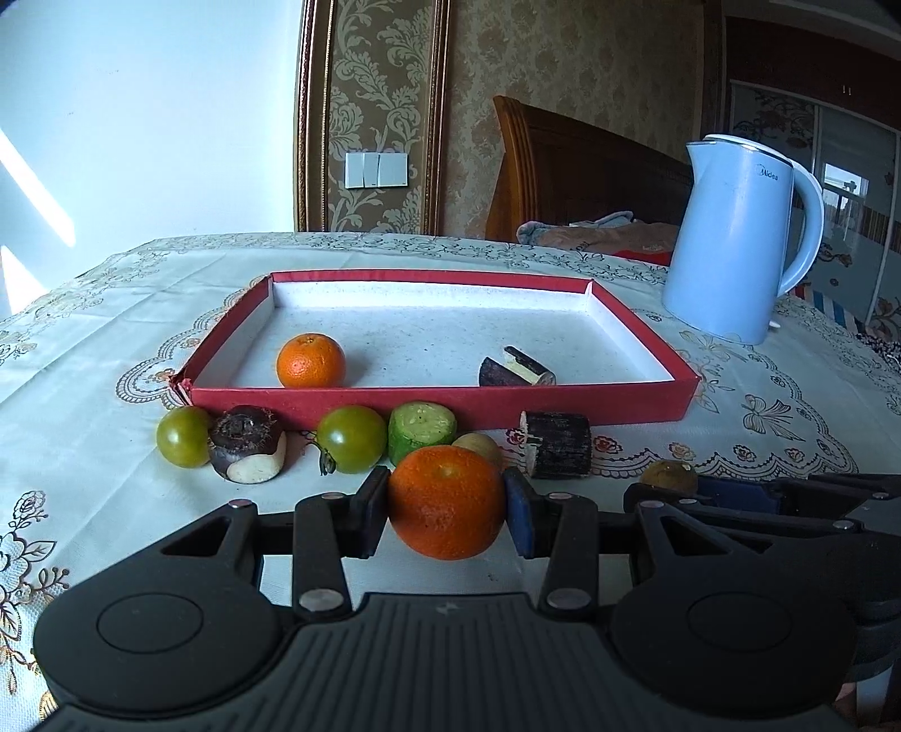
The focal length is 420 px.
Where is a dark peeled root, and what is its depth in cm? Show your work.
Position in the image: (558, 441)
Endpoints: (556, 413), (556, 478)
Span in the image = 478 - 413 = 65 px
Physical span ≈ 3.3 cm
Distance = focal length × physical span / span in the image = 420 × 3.3 / 65 = 21.3 cm
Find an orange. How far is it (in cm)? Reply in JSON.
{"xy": [445, 494], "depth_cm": 12.9}
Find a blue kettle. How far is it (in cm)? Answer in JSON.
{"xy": [727, 278], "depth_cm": 38.5}
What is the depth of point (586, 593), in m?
0.061
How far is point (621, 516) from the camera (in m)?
0.095
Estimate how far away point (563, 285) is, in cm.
39.8
